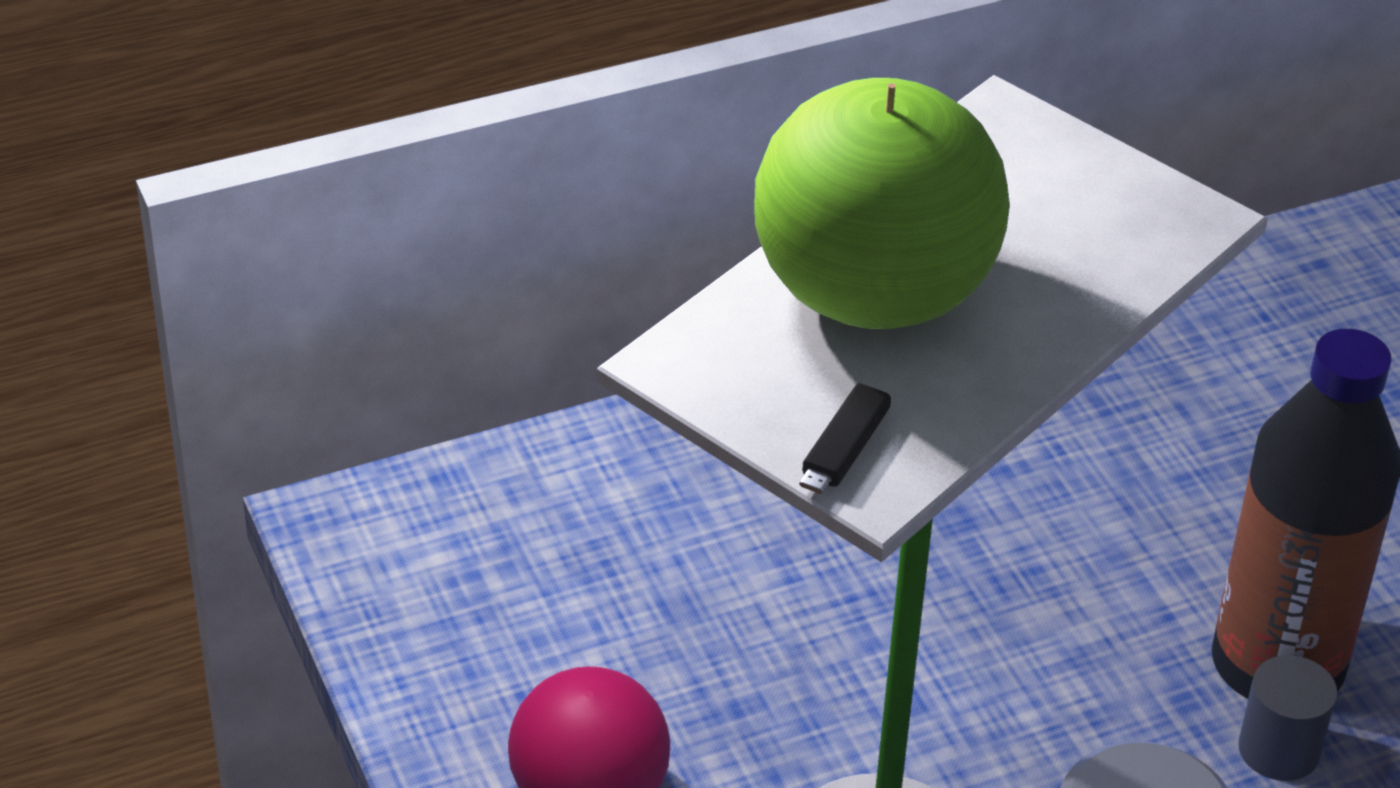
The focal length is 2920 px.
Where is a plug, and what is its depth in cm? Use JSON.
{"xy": [844, 438], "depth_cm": 92.0}
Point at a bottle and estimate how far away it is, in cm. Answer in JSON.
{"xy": [1312, 518], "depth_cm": 118.6}
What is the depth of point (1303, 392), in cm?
118.1
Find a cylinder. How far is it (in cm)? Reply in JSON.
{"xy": [1287, 718], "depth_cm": 121.1}
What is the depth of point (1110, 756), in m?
1.088
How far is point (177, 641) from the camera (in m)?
2.183
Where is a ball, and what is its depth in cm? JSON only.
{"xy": [589, 733], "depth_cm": 116.6}
